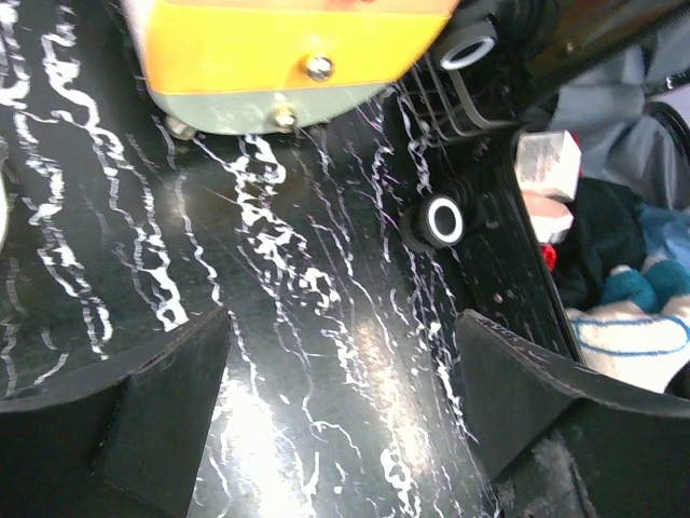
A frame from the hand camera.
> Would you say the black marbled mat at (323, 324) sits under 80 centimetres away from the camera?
Yes.
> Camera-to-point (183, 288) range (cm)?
35.8 centimetres.
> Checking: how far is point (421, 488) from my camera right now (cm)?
41.1 centimetres.
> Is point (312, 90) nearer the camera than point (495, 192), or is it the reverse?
Point (312, 90).
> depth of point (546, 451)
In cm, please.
8.2 centimetres.
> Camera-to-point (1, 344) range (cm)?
29.4 centimetres.
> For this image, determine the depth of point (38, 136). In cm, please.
33.6 centimetres.
